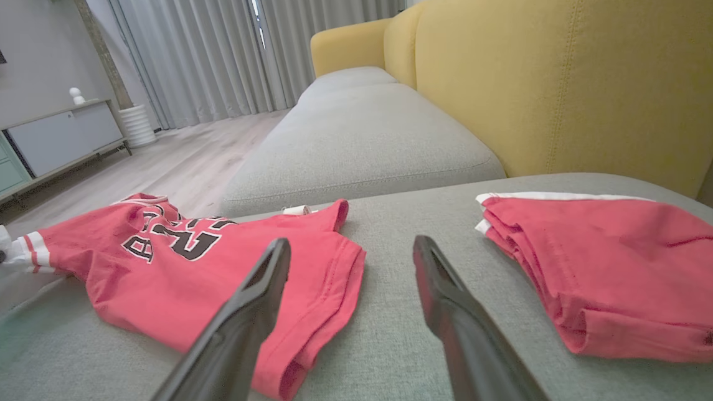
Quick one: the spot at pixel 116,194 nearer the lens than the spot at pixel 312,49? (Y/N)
Y

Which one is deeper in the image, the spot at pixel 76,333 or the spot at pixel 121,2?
spot at pixel 121,2

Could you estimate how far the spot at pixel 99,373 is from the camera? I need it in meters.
0.191

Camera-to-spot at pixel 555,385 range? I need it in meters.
0.155

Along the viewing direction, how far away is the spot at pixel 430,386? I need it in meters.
0.161

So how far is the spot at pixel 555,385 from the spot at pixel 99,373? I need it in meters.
0.284

